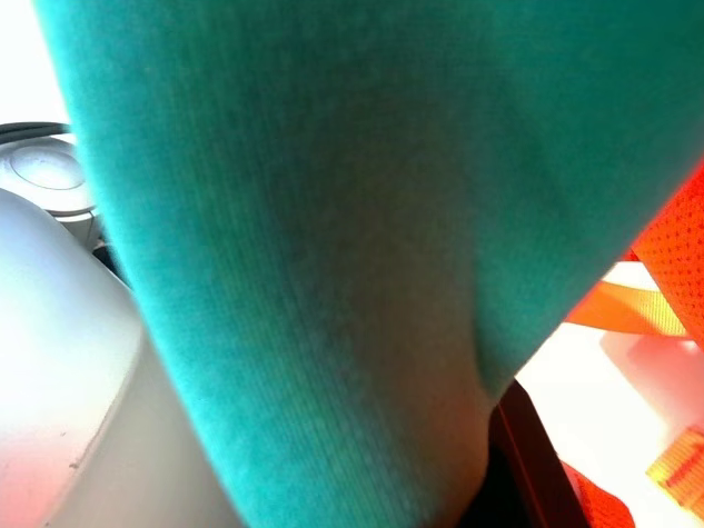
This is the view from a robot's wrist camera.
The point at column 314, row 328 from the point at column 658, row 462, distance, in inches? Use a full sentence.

Taking depth into account, the point at column 314, row 328 and the point at column 658, row 462 are 9.4 inches apart.

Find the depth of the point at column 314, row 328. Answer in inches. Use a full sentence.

The point at column 314, row 328 has a depth from the camera of 2.0 inches.

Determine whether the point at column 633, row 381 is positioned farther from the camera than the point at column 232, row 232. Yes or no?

Yes.

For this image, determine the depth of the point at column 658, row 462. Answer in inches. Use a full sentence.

The point at column 658, row 462 has a depth from the camera of 8.4 inches.

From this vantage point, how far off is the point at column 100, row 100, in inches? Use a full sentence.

Measured from the camera, the point at column 100, row 100 is 1.8 inches away.

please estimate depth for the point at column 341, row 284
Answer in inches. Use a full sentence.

Along the camera's viewing axis, the point at column 341, row 284 is 2.0 inches out.

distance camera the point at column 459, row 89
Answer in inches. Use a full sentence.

The distance between the lens and the point at column 459, row 89 is 2.0 inches.

